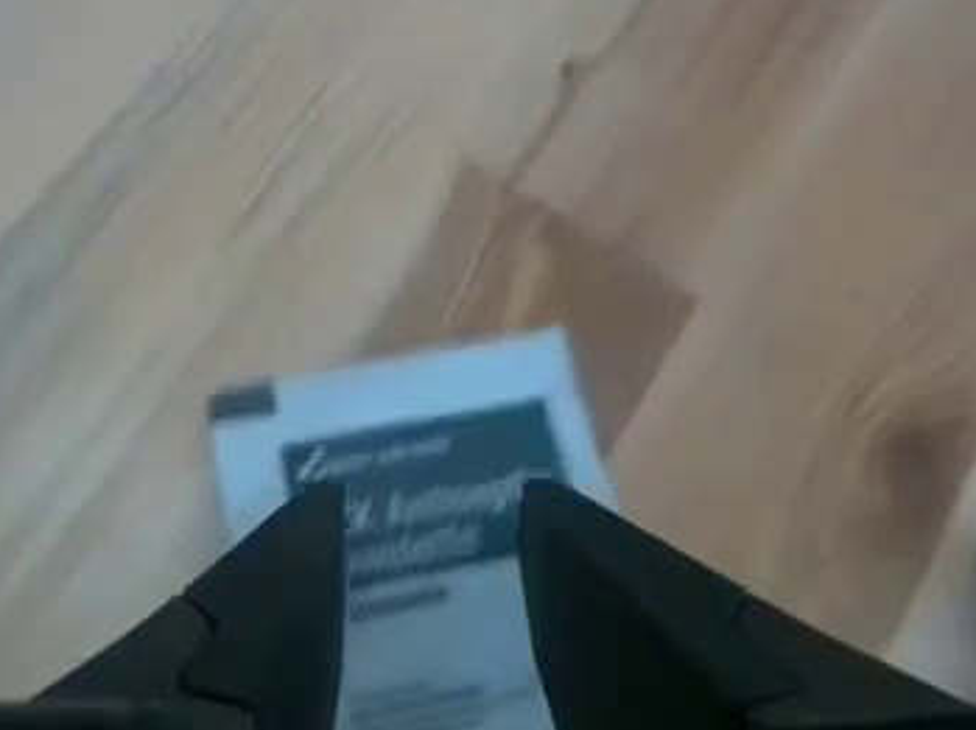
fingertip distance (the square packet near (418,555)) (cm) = 1.0
